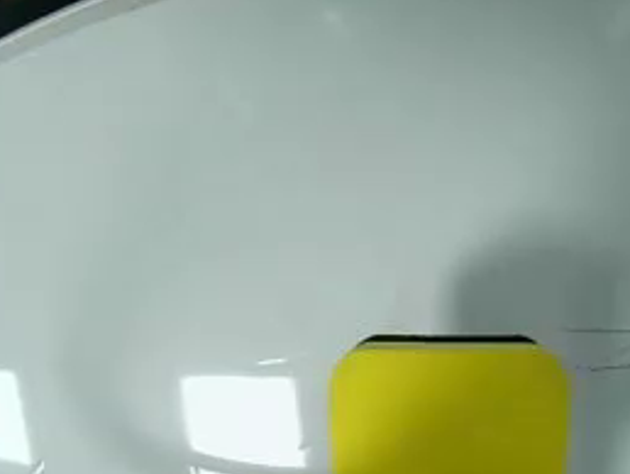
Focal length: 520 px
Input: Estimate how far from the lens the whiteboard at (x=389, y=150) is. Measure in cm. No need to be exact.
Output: Approx. 17 cm
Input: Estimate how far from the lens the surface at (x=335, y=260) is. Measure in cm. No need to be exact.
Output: Approx. 17 cm
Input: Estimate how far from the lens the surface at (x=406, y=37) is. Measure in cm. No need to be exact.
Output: Approx. 17 cm
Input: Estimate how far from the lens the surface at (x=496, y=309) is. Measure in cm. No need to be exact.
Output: Approx. 16 cm
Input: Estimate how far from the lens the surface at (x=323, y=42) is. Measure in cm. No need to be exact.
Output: Approx. 18 cm
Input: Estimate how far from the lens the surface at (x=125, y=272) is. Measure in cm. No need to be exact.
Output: Approx. 20 cm
